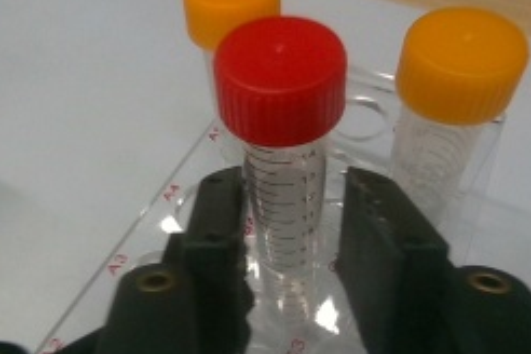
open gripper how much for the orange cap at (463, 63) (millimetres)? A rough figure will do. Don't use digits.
twenty millimetres
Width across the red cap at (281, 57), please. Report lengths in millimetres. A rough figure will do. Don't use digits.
seventeen millimetres
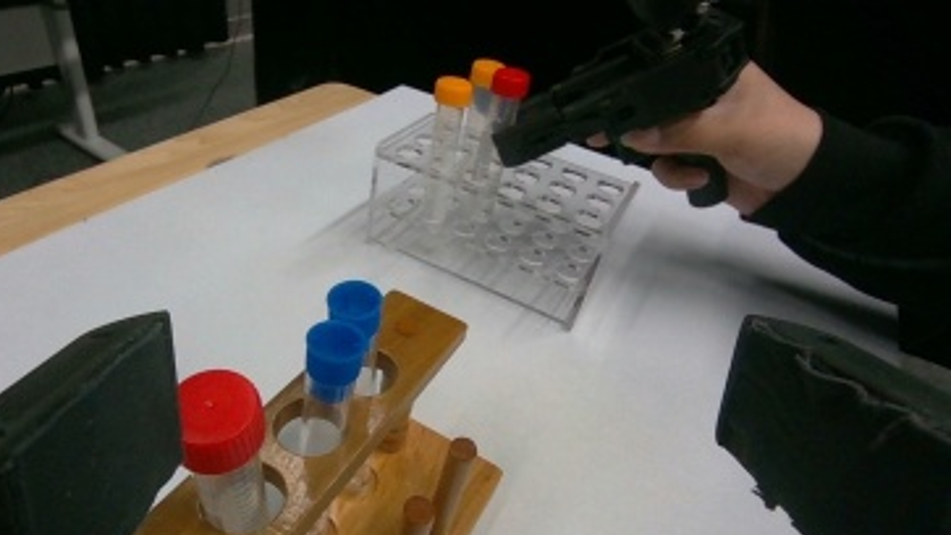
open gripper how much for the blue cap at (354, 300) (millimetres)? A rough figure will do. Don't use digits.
fifteen millimetres
